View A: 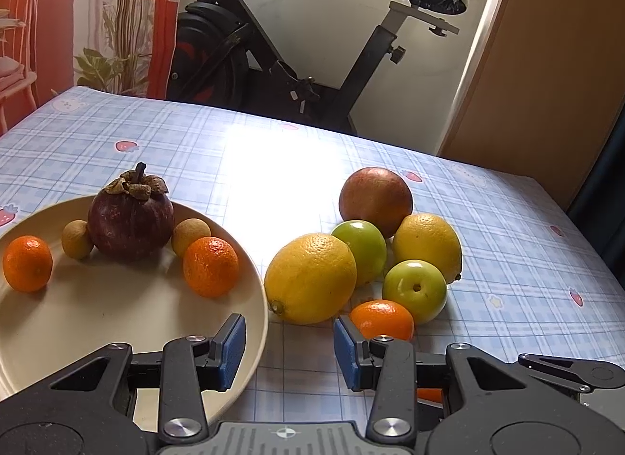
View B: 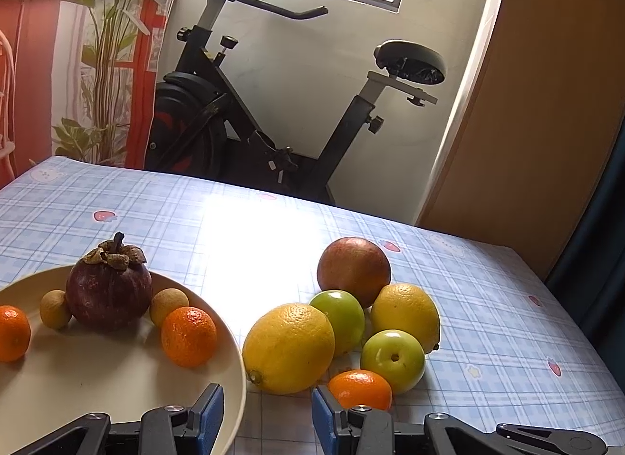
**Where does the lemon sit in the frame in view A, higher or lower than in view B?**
higher

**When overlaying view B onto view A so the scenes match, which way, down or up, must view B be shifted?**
up

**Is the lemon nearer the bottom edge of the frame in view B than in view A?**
yes

